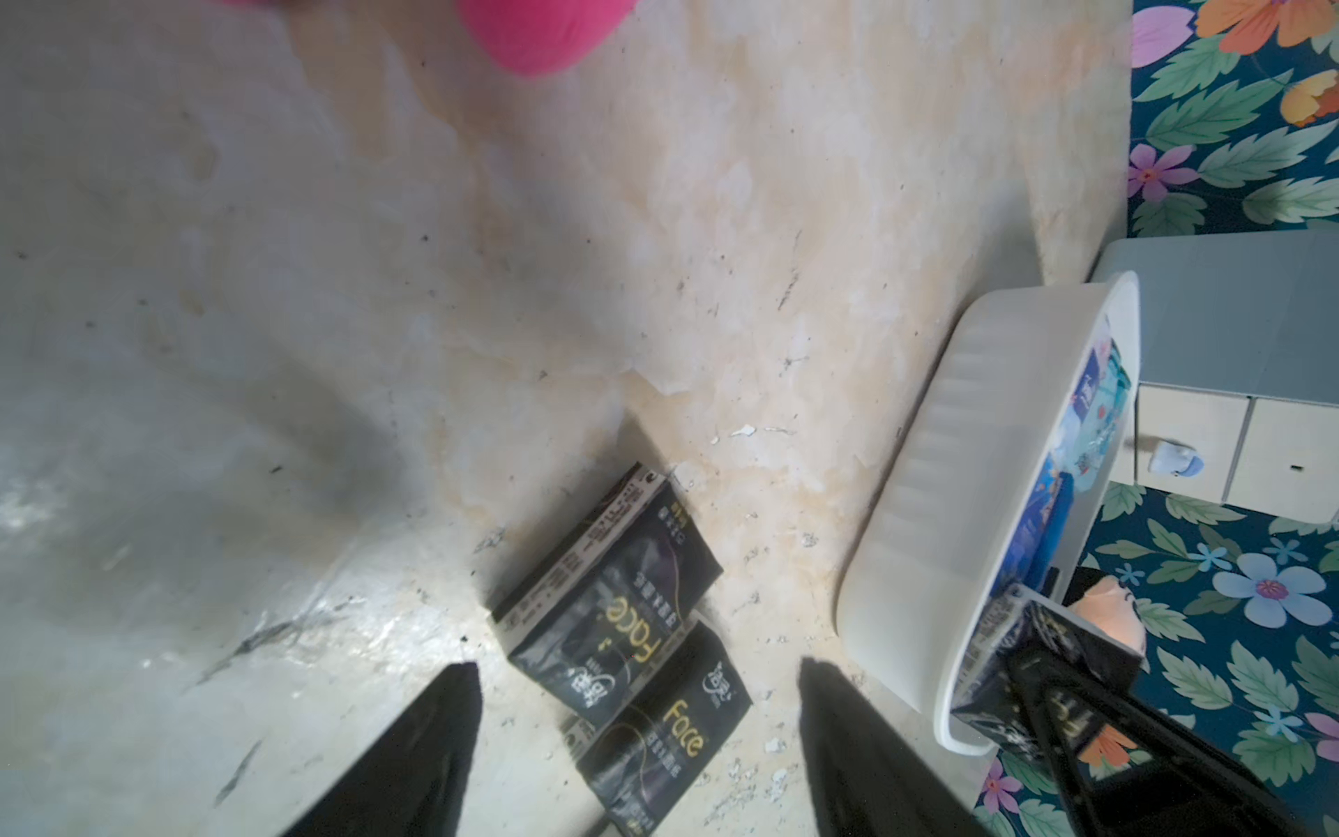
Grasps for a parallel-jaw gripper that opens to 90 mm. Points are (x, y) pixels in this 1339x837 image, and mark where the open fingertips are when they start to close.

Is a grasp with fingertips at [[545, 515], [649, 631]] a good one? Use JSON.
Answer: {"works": true}

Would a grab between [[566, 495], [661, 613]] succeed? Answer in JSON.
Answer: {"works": true}

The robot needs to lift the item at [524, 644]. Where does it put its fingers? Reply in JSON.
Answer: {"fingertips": [[527, 697], [688, 501]]}

